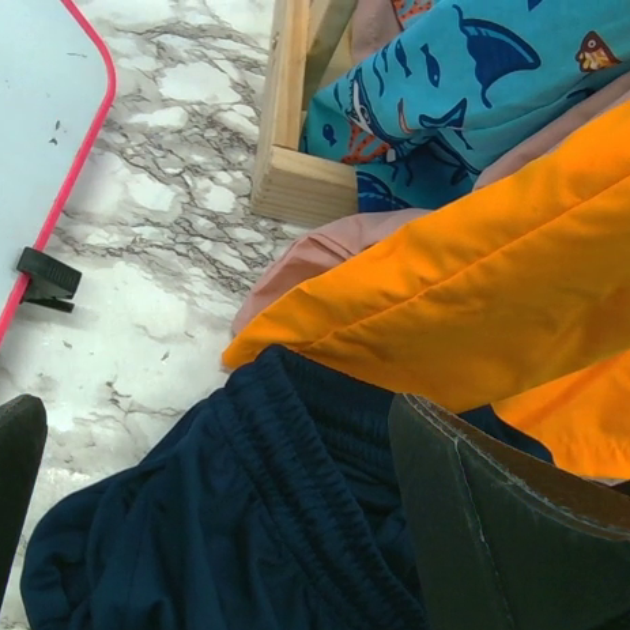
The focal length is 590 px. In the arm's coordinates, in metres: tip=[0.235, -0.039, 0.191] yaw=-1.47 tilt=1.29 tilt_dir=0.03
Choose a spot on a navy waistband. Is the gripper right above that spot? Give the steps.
Navy waistband: pixel (301, 415)
Spot straight below the gripper: (161, 489)
Offset right in the image ≈ 0.063 m
Offset up in the image ≈ 0.034 m
Image right, in the arm's axes = (cos(yaw), sin(yaw)) = (cos(-1.47), sin(-1.47)) = (0.101, -0.995)
Image up, in the arm's axes = (-sin(yaw), cos(yaw)) = (0.995, 0.101)
Move = offset right × image right + offset up × image up = 0.063 × (0.101, -0.995) + 0.034 × (0.995, 0.101) = (0.040, -0.059) m
New position = tip + move = (0.235, -0.039) + (0.040, -0.059) = (0.275, -0.098) m
Length of the move = √(0.040² + (-0.059)²) = 0.071 m
Lined up (within 0.02 m)? 0.071 ≥ 0.02, so no
